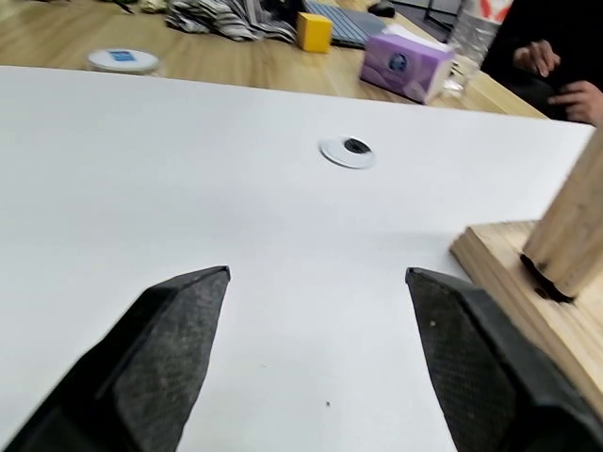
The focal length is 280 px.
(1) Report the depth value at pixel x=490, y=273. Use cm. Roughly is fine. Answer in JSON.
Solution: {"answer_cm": 19}
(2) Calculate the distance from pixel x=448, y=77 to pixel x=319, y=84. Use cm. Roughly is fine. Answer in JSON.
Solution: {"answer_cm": 24}
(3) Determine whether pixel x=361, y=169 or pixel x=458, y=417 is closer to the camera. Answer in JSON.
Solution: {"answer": "pixel x=458, y=417"}
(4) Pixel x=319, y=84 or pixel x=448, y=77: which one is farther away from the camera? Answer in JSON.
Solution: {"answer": "pixel x=448, y=77"}
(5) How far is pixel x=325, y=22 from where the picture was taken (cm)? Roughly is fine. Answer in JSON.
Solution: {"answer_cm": 48}
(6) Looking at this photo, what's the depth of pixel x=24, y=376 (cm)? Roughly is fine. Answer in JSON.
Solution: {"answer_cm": 13}
